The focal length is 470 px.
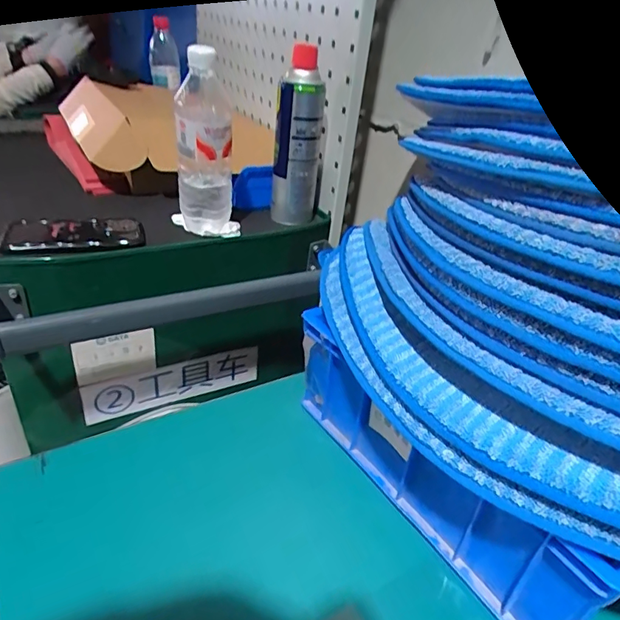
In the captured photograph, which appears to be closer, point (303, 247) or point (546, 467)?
point (546, 467)

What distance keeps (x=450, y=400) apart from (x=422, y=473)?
107mm

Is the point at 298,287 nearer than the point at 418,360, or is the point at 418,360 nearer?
the point at 418,360

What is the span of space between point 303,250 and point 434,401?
41.9cm

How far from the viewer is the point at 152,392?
0.706 metres

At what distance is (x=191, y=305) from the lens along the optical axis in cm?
57.8

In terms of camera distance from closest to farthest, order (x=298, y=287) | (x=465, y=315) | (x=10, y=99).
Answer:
(x=465, y=315)
(x=298, y=287)
(x=10, y=99)

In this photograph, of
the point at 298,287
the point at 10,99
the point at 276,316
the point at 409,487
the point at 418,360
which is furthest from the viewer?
the point at 10,99

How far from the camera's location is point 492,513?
0.372m

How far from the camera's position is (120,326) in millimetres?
549

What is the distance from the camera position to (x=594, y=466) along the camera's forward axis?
293 mm

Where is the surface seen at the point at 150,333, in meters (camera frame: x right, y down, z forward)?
(-0.217, 0.032, 0.645)

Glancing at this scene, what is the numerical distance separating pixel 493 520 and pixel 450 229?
23.4 centimetres

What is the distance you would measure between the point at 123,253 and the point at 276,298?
201mm

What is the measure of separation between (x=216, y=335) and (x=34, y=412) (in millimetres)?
370

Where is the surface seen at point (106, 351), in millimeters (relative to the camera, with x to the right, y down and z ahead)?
(-272, 55, 634)

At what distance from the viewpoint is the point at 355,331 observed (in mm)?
450

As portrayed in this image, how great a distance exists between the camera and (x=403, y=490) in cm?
45.1

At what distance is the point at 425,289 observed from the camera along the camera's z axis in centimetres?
39.8

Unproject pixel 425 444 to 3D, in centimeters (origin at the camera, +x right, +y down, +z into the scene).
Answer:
(8.7, 10.1, 35.6)

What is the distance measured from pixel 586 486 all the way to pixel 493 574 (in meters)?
0.150

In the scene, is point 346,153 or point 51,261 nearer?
point 51,261

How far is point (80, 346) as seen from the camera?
60.7cm
